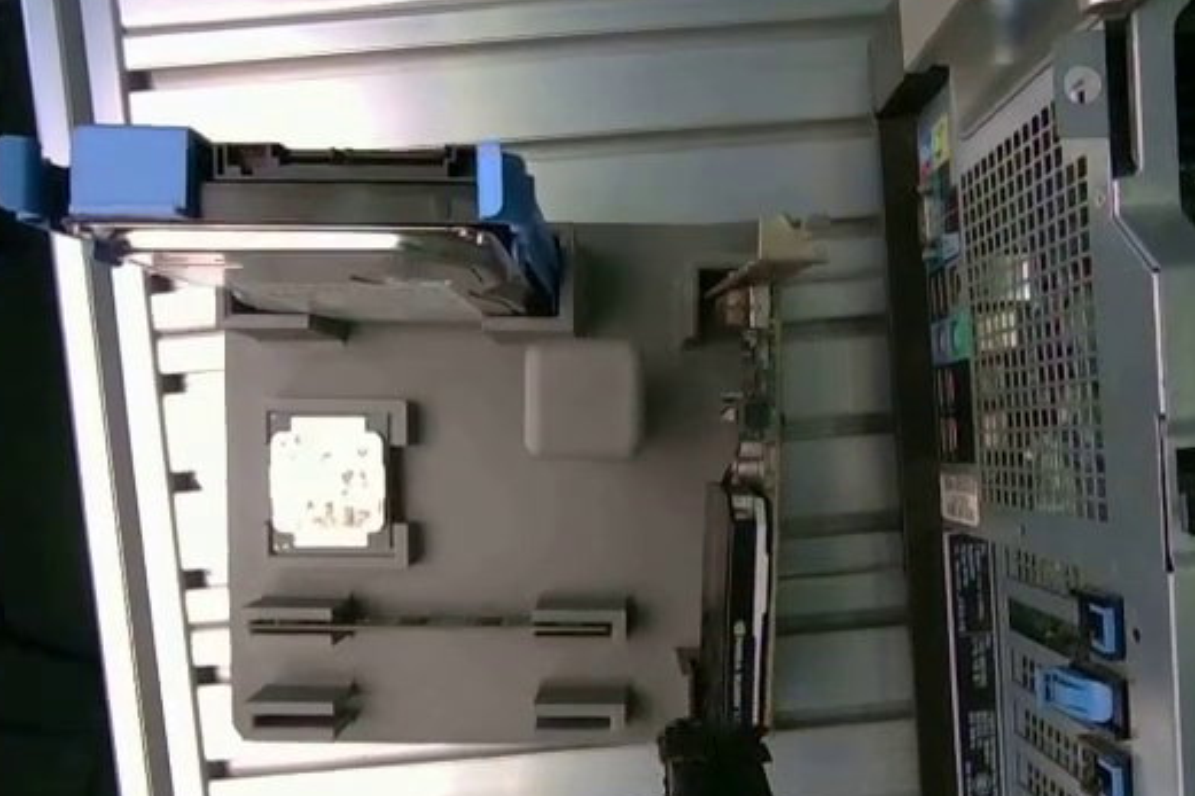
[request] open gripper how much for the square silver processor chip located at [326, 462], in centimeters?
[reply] 4.5 cm
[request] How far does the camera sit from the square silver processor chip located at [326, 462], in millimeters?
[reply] 343 mm
